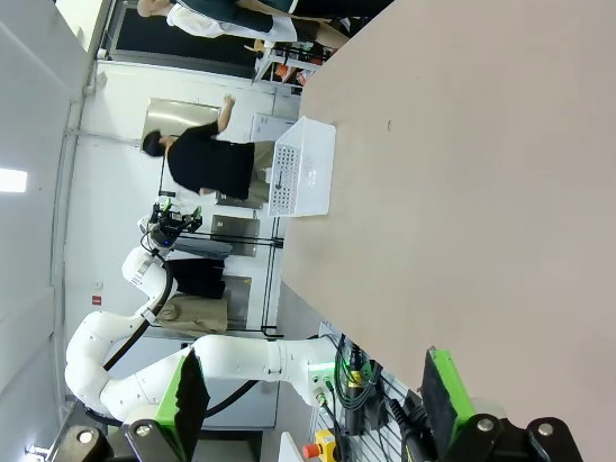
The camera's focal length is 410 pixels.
what's the real distance the point at <605, 292> to the point at <81, 170>
In feet, please.

14.0 feet

From where this photo was taken, how far away is the point at <127, 109>? In feet, please.

12.3 feet

How far away does the point at <481, 446> sit from the point where this was shot? In feet, please.

0.3 feet

What distance is the point at <129, 298> from the camera at? In feet, please.

12.6 feet

Please report the distance between the lens and the point at <570, 50>. In feet, please.

0.9 feet

The point at <174, 331> and the point at <605, 292>: which of them is farther from the lens?

the point at <174, 331>

So how far away from us is the point at <81, 170> in this picture? In feet, please.

12.0 feet

Length of the straight line joining the point at <570, 50> and the point at <127, 109>? In feet, please.

13.7 feet

